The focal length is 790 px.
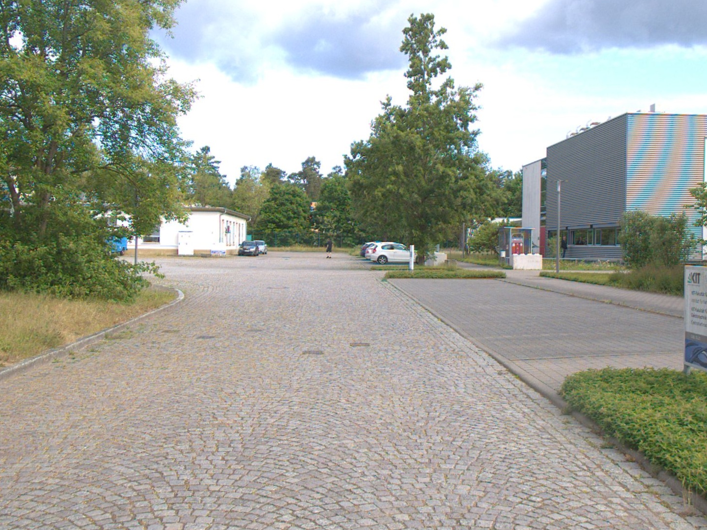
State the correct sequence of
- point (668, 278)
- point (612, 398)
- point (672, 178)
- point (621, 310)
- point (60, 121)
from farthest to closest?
1. point (672, 178)
2. point (668, 278)
3. point (621, 310)
4. point (60, 121)
5. point (612, 398)

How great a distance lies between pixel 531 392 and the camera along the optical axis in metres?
8.85

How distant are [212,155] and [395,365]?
816 cm

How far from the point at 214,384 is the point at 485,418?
10.4ft

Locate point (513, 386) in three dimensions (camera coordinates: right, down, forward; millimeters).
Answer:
(1855, 1343, 9209)

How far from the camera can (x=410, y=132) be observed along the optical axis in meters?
42.7

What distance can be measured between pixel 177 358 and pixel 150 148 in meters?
7.43

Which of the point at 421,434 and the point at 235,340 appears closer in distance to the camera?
the point at 421,434

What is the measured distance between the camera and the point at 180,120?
16571 mm

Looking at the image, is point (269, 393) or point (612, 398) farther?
point (269, 393)

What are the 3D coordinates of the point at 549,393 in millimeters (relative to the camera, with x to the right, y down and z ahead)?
(2134, 1327, 8630)

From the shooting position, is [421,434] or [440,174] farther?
[440,174]

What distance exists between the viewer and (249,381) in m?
9.12

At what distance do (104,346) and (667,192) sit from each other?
40.7m

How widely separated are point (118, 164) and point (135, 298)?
2.86 meters

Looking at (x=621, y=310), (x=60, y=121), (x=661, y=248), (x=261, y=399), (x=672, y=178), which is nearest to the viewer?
(x=261, y=399)

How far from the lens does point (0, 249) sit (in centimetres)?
1496

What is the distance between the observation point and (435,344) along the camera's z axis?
12743 mm

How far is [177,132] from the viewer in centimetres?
1614

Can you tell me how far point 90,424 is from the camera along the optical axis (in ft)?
22.7

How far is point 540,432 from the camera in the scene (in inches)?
268

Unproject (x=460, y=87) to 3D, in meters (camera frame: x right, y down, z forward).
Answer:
(5.94, -9.43, 43.91)

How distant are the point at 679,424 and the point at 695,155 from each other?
43939mm
